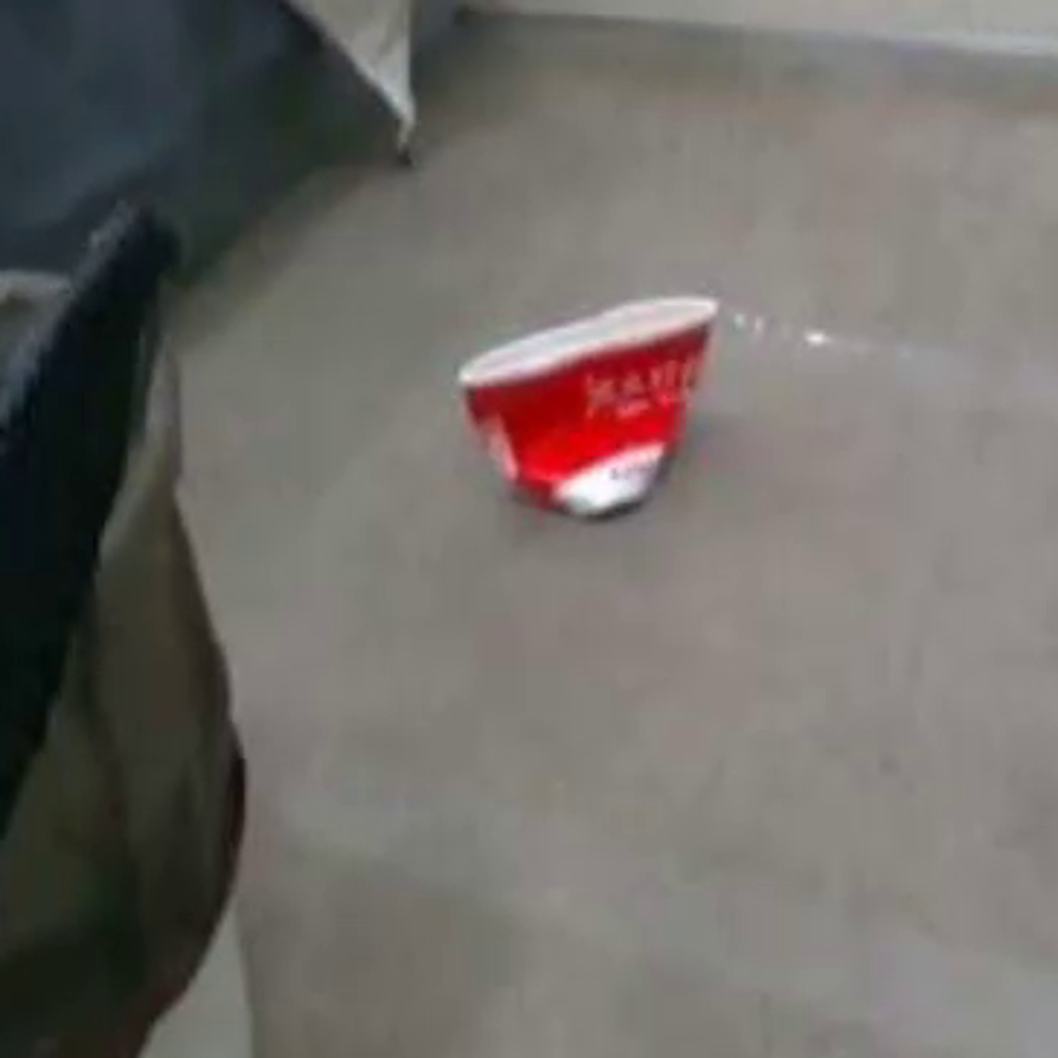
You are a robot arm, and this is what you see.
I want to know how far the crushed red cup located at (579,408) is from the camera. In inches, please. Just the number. 33.6
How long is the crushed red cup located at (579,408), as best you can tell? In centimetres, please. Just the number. 13.2
